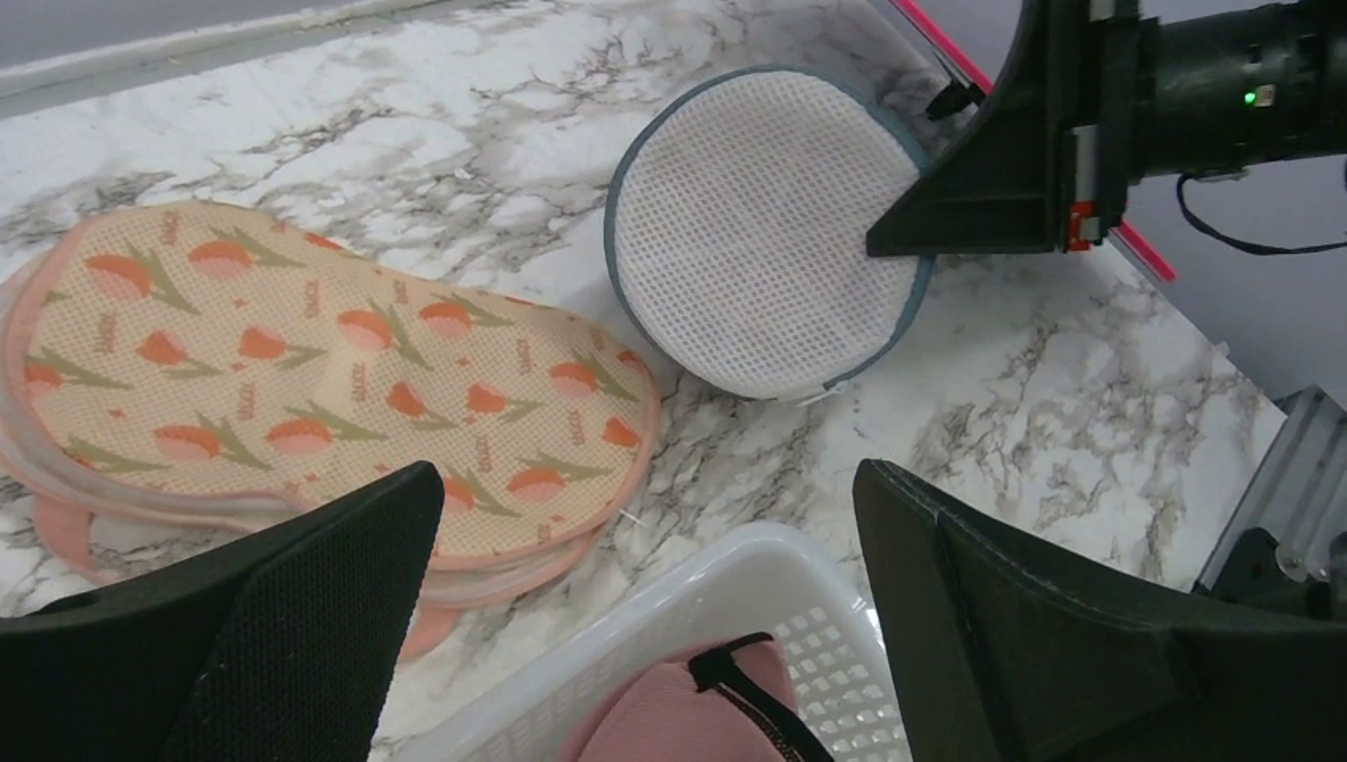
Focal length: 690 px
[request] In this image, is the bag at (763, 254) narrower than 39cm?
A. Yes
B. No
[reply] A. Yes
